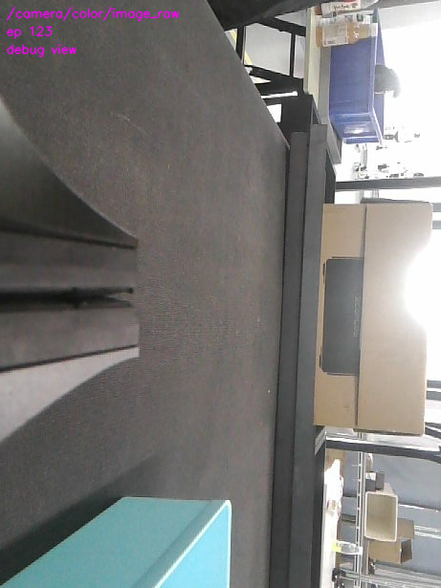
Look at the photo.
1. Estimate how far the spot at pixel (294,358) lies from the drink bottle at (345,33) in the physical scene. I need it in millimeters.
1098 mm.
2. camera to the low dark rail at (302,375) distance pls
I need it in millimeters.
1007 mm.
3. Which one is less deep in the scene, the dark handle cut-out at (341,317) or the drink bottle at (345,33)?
The dark handle cut-out.
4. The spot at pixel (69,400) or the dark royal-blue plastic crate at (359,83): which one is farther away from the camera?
The dark royal-blue plastic crate at (359,83).
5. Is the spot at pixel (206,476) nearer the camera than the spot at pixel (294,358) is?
Yes.
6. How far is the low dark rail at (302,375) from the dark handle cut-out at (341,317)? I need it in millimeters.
148 mm.
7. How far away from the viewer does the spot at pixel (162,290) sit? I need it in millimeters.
512 mm.
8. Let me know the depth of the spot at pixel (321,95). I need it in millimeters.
1618 mm.
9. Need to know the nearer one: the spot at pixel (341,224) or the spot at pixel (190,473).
The spot at pixel (190,473).
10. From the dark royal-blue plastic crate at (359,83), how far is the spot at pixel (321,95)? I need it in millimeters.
128 mm.
